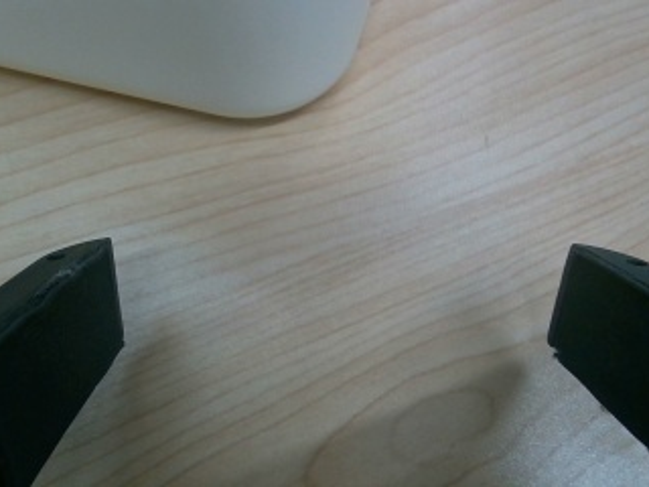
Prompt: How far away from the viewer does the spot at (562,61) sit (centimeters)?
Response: Around 15 cm

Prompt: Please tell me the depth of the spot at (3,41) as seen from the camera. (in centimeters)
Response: Around 12 cm

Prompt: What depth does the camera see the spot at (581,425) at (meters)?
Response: Around 0.10 m

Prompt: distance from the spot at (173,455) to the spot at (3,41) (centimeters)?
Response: Around 12 cm

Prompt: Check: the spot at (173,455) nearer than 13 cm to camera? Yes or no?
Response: Yes

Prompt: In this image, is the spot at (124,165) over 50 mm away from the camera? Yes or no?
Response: Yes

